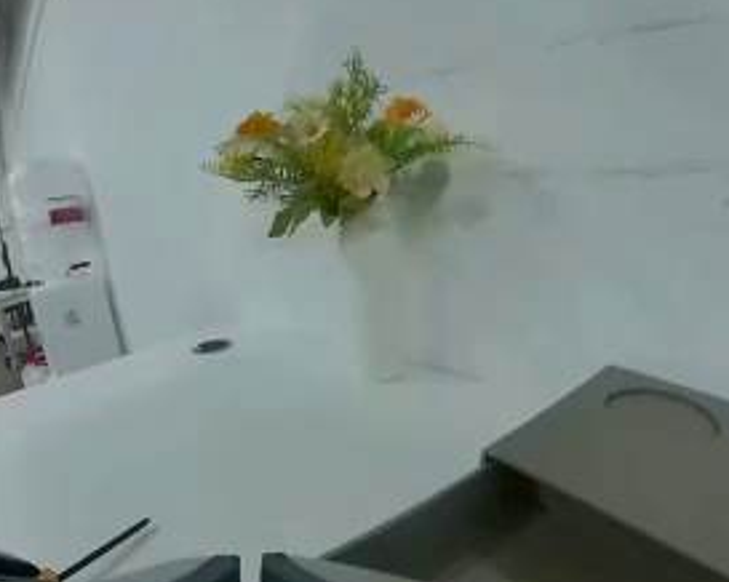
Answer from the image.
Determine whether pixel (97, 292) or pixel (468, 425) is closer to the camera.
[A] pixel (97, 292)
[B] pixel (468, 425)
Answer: [B] pixel (468, 425)
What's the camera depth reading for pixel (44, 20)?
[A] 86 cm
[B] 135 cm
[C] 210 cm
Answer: [B] 135 cm
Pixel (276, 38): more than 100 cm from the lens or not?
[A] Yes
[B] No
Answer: [B] No
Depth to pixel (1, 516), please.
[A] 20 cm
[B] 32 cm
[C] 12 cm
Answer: [A] 20 cm
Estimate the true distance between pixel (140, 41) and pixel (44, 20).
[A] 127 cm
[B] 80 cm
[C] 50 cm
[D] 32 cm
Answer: [A] 127 cm
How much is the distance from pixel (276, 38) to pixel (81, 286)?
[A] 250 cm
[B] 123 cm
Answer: [B] 123 cm
